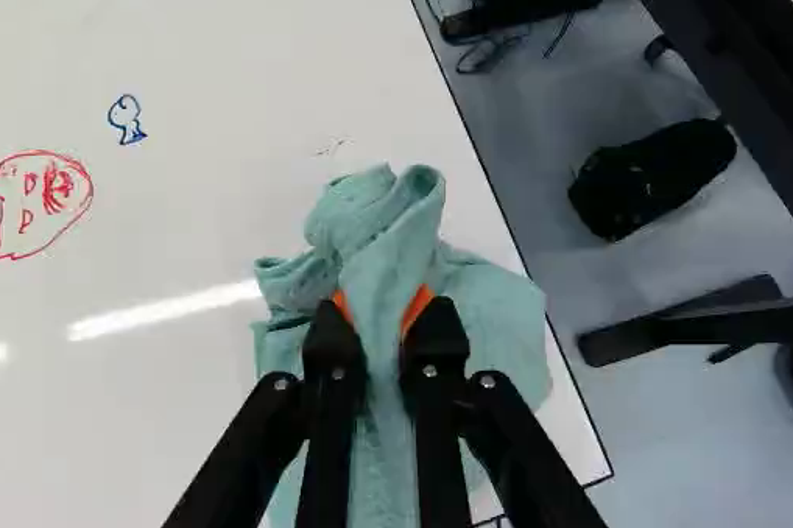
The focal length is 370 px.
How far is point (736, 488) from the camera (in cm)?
89.0
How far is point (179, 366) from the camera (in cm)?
26.5
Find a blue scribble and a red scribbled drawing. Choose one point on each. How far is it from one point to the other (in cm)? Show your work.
Blue scribble: at (125, 111), depth ≈ 33.0 cm
Red scribbled drawing: at (42, 189), depth ≈ 30.7 cm
Gap in the image plane ≈ 9.1 cm
Depth gap = 33.0 − 30.7 = 2.3 cm
Distance = √(gap in the image plane² + depth gap²) = √(9.1² + 2.3²) = 9.4 cm
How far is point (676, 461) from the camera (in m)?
0.911
